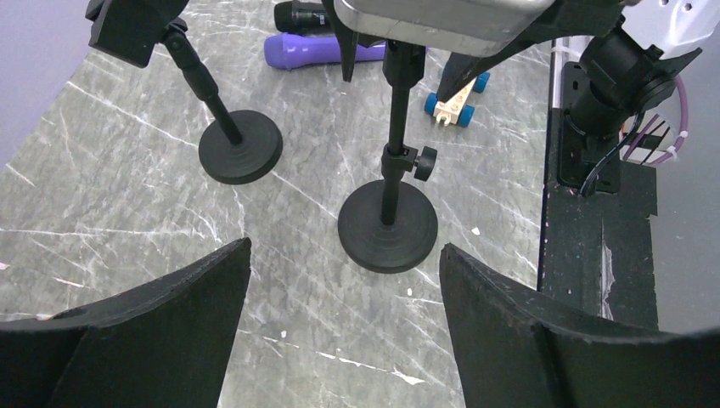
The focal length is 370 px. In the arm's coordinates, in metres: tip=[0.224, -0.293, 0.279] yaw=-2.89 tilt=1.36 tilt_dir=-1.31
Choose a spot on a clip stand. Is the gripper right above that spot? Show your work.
Clip stand: at (388, 217)
Where the gripper would land: (369, 337)
Error right in the image ≈ 0.023 m
Error up in the image ≈ 0.118 m
Image right, in the arm's axes = (cos(yaw), sin(yaw)) = (cos(-2.89), sin(-2.89)) = (-0.969, -0.249)
Image up, in the arm's axes = (-sin(yaw), cos(yaw)) = (0.249, -0.969)
Move = error right · image right + error up · image up = 0.023 · (-0.969, -0.249) + 0.118 · (0.249, -0.969) = (0.007, -0.120) m
Target = tip + move = (0.224, -0.293) + (0.007, -0.120) = (0.231, -0.413) m
Length of the move = √(0.007² + (-0.120)²) = 0.120 m
Lined up (within 0.02 m)? 0.120 ≥ 0.02, so no
